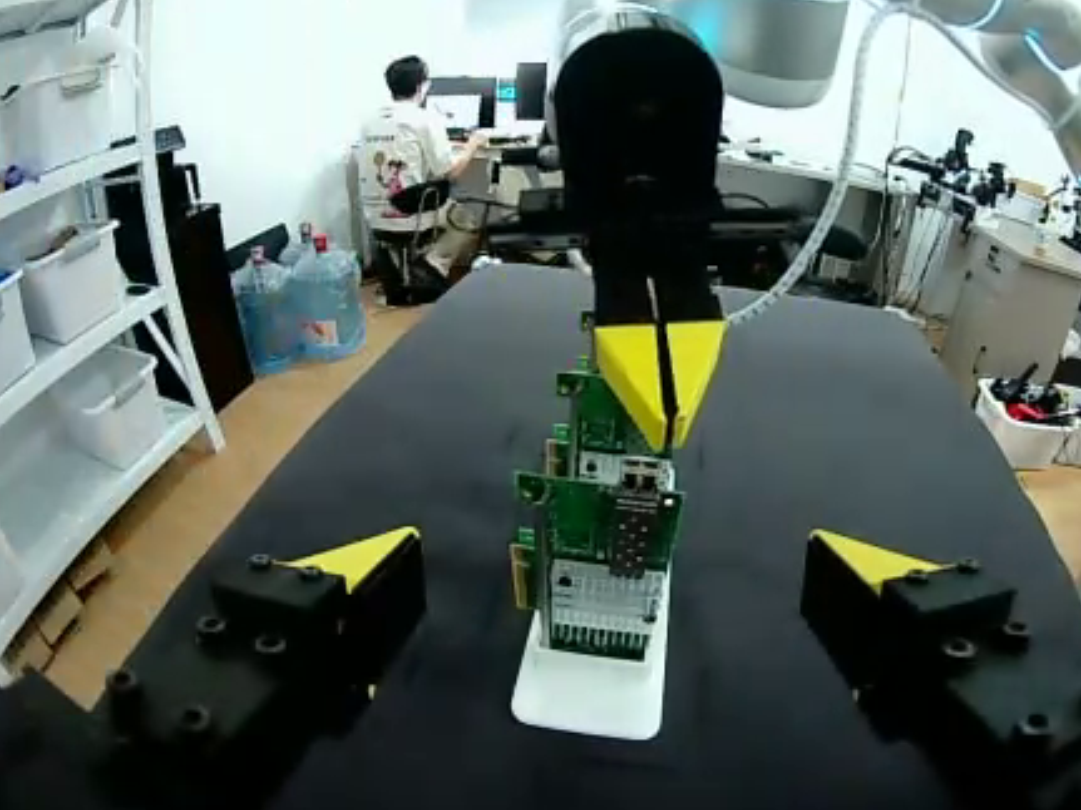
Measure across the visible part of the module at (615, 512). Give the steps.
Actual span: about 6.3 cm
Endpoints: (517, 493), (677, 525)
Apparent span = sqrt((677 - 517)^2 + (525 - 493)^2) = 163 px
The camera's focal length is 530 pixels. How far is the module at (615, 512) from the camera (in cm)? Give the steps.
Distance = focal length * actual span / apparent span = 530 * 6.3 / 163 = 20.5 cm
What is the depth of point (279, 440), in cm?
146.3
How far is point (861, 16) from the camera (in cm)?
231.5
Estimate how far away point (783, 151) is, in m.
2.68
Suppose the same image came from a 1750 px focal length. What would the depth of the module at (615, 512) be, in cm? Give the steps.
Distance = focal length * actual span / apparent span = 1750 * 6.3 / 163 = 67.6 cm
